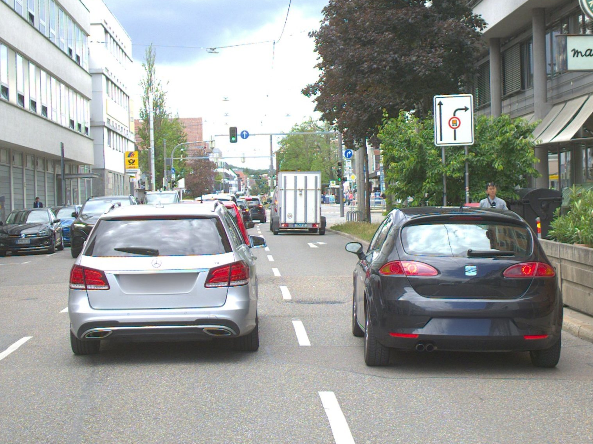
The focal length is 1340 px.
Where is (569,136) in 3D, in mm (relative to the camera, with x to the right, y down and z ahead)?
(8539, -2644, 42137)

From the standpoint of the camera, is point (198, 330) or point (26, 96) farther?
point (26, 96)

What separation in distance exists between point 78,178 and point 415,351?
2615 inches

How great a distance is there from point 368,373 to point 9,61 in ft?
140

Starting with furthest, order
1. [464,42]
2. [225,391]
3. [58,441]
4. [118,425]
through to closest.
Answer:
[464,42] → [225,391] → [118,425] → [58,441]

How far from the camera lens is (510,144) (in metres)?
33.0

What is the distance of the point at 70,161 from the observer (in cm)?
7460

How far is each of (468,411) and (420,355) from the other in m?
1.50

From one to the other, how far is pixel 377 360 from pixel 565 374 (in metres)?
1.61

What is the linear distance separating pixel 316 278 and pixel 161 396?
1471 cm

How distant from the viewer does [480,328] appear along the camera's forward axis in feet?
36.3

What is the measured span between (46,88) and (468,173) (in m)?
34.9

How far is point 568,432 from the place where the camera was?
8884 mm

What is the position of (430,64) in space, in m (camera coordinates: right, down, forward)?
(3.76, -4.41, 37.76)

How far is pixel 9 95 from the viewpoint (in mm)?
52029

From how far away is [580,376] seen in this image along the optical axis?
11.7 metres

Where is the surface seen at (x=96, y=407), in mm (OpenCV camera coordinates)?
(-1475, 1359, 9846)

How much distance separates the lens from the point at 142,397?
1027cm

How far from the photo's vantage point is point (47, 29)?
60896 mm

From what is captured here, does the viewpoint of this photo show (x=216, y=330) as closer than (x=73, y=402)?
No

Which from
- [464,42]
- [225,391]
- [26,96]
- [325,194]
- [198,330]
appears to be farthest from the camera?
[26,96]

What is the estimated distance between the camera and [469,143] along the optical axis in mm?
31142

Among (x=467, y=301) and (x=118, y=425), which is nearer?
(x=118, y=425)
